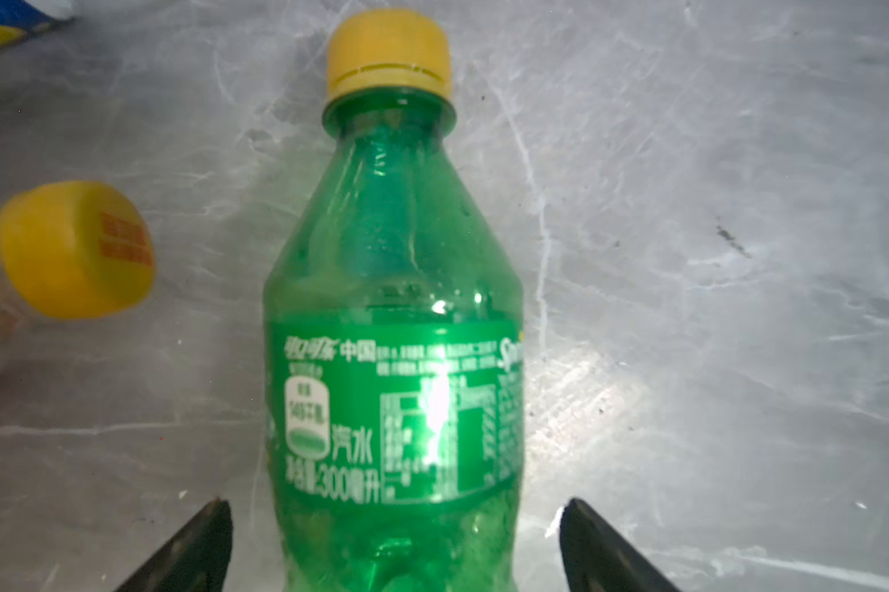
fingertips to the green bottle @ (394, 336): 5.4 cm
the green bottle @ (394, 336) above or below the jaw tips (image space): above
